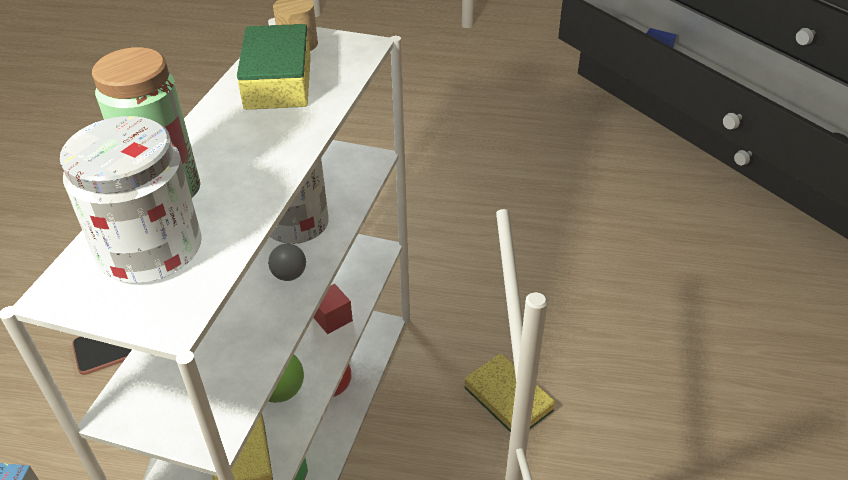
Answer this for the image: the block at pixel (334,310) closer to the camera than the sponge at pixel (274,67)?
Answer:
No.
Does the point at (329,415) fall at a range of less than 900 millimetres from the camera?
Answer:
No.
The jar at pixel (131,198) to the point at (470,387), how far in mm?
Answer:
Approximately 669 millimetres.
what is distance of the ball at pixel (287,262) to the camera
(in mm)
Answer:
Approximately 827 millimetres.
